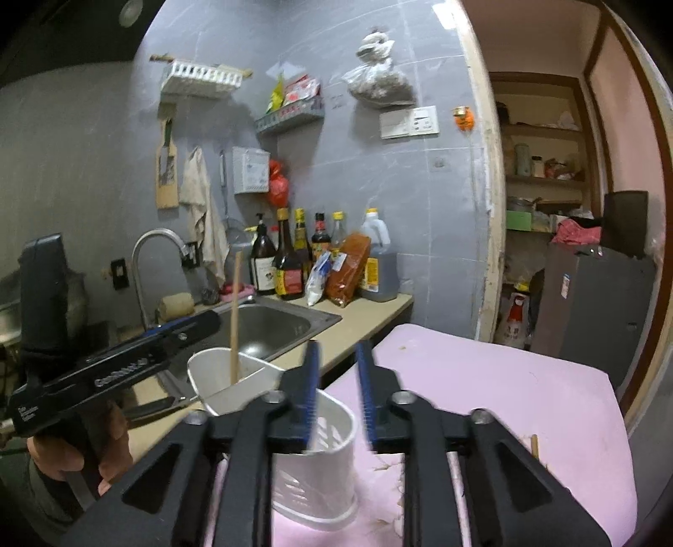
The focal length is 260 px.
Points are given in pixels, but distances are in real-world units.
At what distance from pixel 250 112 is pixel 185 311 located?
0.745 meters

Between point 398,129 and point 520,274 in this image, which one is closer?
point 398,129

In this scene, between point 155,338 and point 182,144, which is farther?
point 182,144

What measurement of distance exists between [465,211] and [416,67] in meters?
0.459

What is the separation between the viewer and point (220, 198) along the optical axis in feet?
2.535

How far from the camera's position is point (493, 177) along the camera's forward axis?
0.538 m

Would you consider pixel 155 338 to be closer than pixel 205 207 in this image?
Yes

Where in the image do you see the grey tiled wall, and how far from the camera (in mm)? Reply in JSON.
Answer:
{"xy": [400, 189], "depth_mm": 690}

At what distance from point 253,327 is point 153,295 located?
0.329 meters

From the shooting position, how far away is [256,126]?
814 millimetres

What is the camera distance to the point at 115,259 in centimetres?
52.2

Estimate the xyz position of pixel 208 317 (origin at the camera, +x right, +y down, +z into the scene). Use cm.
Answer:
(-9.3, 2.7, 17.6)

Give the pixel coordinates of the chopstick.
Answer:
(234, 320)

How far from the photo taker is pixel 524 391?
11.08 inches

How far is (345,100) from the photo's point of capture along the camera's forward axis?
0.704 meters

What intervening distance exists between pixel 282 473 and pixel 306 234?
0.818 m

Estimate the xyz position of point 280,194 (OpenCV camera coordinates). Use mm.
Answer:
(-188, -307, 871)

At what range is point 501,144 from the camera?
52.0 centimetres

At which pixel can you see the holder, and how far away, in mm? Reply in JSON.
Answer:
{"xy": [319, 459], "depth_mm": 123}

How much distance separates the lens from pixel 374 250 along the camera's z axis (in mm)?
685
